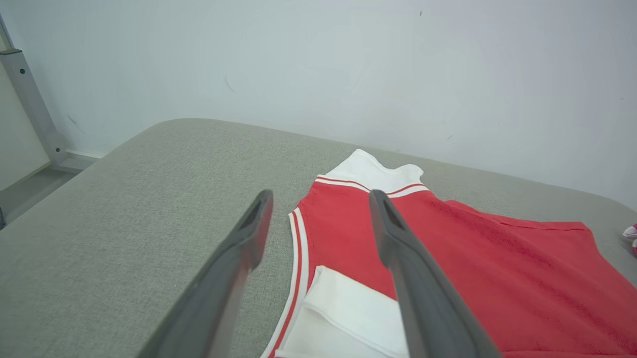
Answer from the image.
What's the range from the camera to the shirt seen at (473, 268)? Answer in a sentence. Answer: That's 22.3 centimeters.
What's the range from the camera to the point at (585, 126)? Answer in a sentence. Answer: That's 56.5 centimeters.
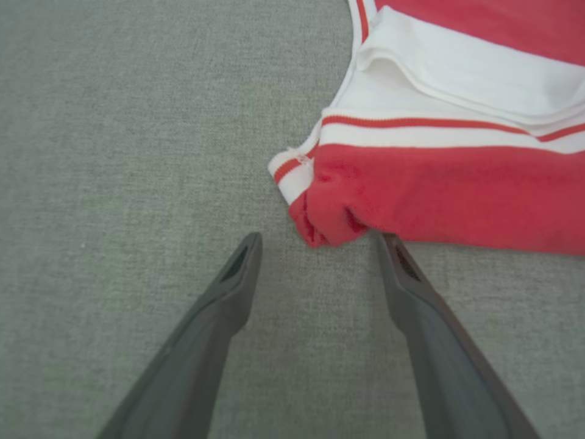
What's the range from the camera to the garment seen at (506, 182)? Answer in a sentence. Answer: That's 9.8 centimeters.
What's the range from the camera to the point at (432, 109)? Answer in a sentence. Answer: That's 11.1 centimeters.
